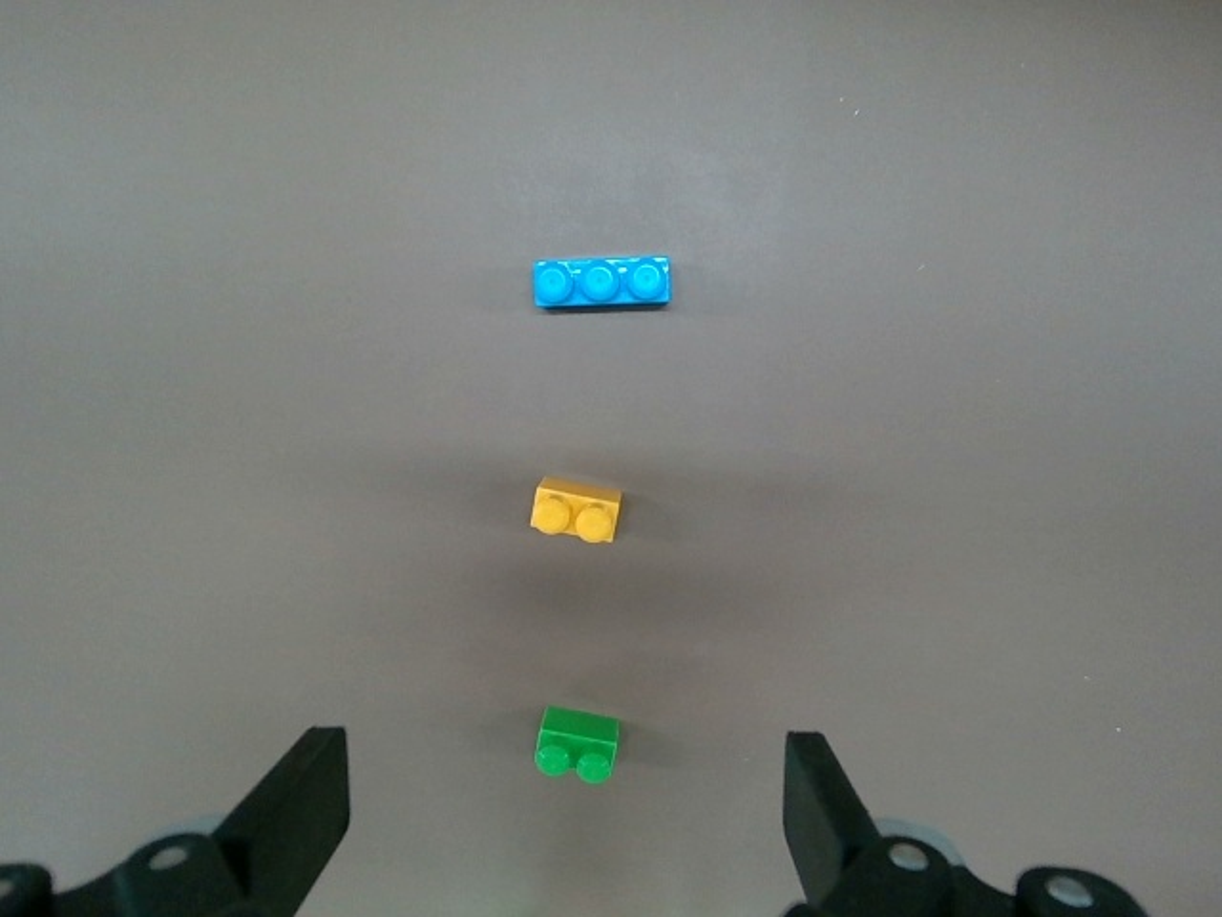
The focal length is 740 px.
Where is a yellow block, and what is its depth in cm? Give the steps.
Location: (569, 507)
Opposite edges: (535, 502), (618, 519)
Apparent size = √((618 - 535)² + (519 - 502)²) = 85 px
Physical size ≈ 6.1 cm
Depth = focal length × physical size / apparent size = 740 × 6.1 / 85 = 53.1 cm
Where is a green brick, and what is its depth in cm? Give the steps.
Location: (579, 740)
Opposite edges: (539, 739), (615, 752)
Apparent size = √((615 - 539)² + (752 - 739)²) = 77 px
Physical size ≈ 6.0 cm
Depth = focal length × physical size / apparent size = 740 × 6.0 / 77 = 57.7 cm
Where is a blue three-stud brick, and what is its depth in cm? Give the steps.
Location: (587, 281)
Opposite edges: (535, 285), (669, 280)
Apparent size = √((669 - 535)² + (285 - 280)²) = 134 px
Physical size ≈ 9.1 cm
Depth = focal length × physical size / apparent size = 740 × 9.1 / 134 = 50.3 cm
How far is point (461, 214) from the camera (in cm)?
53.9
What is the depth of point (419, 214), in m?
0.54
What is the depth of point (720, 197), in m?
0.53
